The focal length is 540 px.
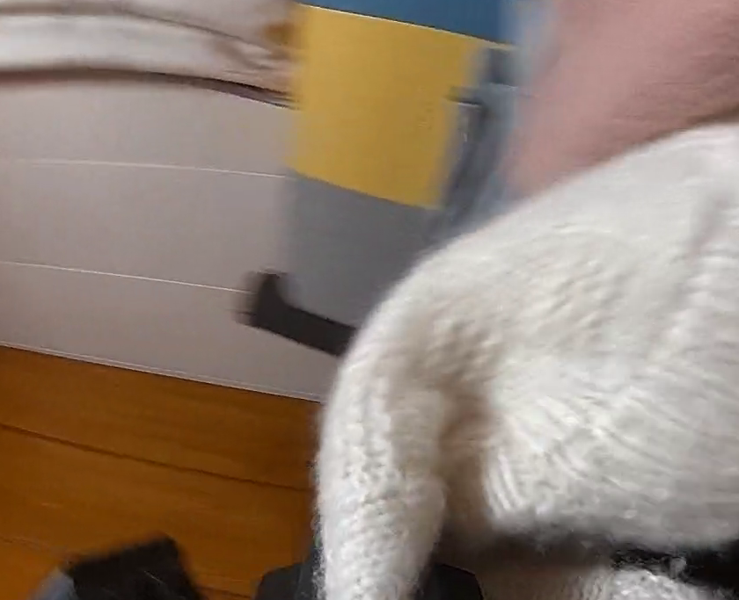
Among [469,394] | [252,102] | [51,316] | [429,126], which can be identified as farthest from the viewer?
[51,316]

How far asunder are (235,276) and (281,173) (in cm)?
38.0

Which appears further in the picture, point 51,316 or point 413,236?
point 51,316

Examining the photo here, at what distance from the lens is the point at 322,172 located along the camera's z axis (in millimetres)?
1190

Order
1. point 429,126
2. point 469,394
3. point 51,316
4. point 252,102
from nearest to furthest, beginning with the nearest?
point 469,394 < point 429,126 < point 252,102 < point 51,316

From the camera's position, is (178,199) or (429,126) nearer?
(429,126)

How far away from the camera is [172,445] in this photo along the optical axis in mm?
1611

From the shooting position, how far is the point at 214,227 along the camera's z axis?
1538 millimetres

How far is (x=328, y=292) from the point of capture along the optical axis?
1.39 m

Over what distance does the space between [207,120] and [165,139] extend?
0.437ft

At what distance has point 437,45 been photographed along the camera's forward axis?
0.95m

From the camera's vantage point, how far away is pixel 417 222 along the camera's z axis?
3.888 feet

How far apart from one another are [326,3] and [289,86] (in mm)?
288

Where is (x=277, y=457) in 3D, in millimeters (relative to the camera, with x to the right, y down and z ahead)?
(-290, 490, 1638)

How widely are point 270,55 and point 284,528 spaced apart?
1.25 m

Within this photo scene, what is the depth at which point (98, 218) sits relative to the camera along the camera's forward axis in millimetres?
1518

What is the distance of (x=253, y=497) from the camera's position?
59.42 inches

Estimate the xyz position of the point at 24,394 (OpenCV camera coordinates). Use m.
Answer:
(-1.223, 0.297, 1.624)

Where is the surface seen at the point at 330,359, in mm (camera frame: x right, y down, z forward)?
(-131, 200, 1809)

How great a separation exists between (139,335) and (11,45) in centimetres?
108.6

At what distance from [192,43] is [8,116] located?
66.1cm

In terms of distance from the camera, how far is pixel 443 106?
3.336 feet

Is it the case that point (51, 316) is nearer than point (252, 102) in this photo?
No
